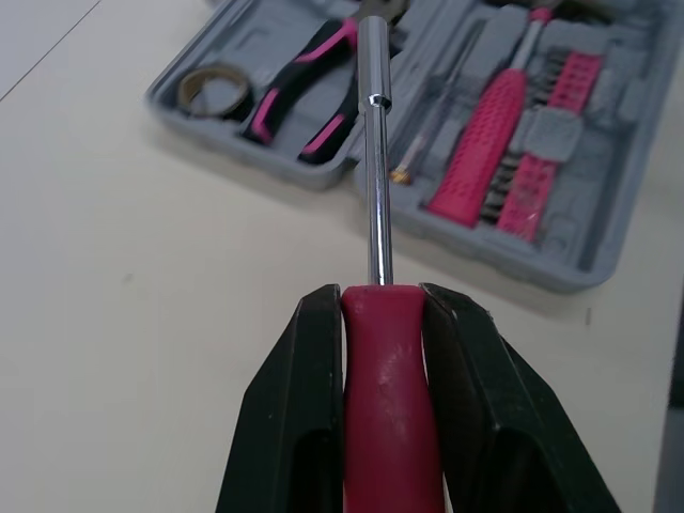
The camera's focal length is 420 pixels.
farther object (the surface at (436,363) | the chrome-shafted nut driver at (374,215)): the chrome-shafted nut driver at (374,215)
